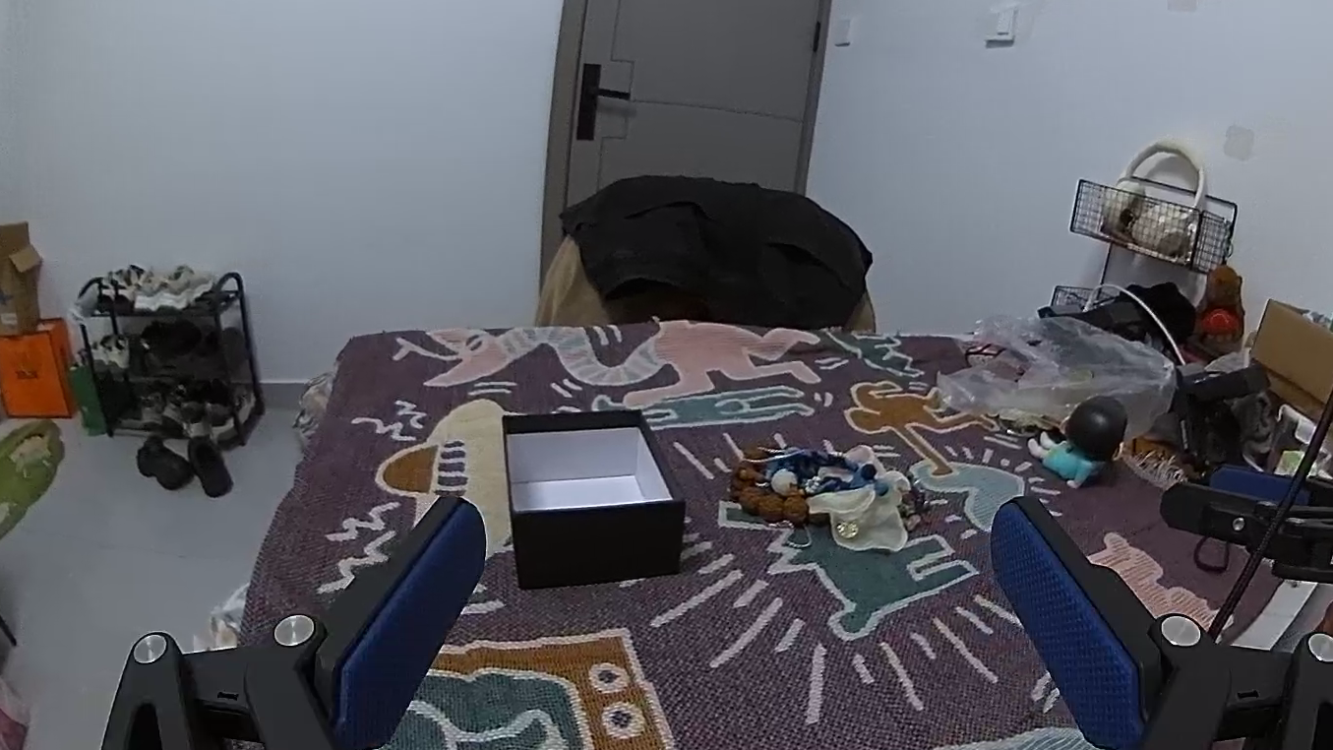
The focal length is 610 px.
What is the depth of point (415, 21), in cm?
143.8
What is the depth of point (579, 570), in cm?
33.7
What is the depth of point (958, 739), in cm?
25.1
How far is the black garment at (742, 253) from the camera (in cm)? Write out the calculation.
True span ≈ 48.7 cm
Opposite edges: (565, 231), (867, 269)
Apparent span = √((867 − 565)² + (269 − 231)²) = 304 px
Distance = focal length × true span / apparent span = 610 × 48.7 / 304 = 97.7 cm
